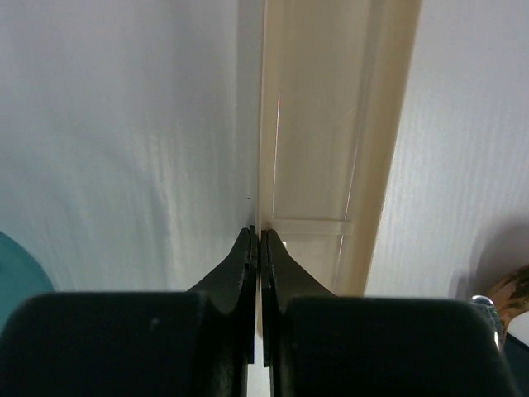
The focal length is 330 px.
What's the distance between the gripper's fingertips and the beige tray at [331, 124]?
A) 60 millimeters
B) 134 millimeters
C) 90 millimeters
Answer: A)
